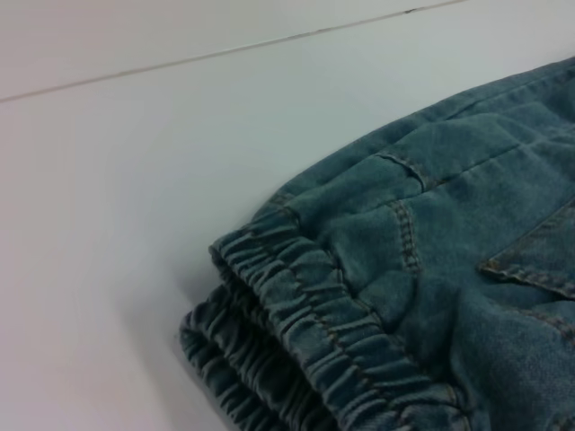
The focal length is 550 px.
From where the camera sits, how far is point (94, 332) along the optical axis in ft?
0.77

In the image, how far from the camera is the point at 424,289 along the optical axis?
0.26m

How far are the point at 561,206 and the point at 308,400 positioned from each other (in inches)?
8.42

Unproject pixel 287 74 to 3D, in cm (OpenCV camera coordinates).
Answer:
(0.4, -10.7, 40.9)

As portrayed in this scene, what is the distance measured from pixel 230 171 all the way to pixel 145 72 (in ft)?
0.37

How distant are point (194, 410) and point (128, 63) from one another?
25.9cm

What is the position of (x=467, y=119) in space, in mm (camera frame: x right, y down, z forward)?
(124, -66, 367)

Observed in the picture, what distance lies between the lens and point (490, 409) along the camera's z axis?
216 mm

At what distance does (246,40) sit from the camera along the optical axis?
1.427ft

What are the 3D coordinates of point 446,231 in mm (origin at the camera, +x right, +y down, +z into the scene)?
(88, 7, 294)

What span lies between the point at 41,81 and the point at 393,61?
0.27 m

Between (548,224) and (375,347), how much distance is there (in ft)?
0.52

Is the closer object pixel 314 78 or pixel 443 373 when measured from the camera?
pixel 443 373

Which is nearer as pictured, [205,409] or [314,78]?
[205,409]

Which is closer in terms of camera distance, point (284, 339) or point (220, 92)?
point (284, 339)

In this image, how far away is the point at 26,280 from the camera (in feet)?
0.81

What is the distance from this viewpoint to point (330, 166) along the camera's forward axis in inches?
12.79

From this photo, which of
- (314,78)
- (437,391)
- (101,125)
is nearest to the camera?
(437,391)

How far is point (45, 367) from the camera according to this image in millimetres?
222

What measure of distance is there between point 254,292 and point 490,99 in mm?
283

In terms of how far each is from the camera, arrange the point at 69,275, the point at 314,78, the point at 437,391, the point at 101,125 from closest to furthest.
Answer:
the point at 437,391, the point at 69,275, the point at 101,125, the point at 314,78

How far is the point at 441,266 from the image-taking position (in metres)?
0.28

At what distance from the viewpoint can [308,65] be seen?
1.394 feet
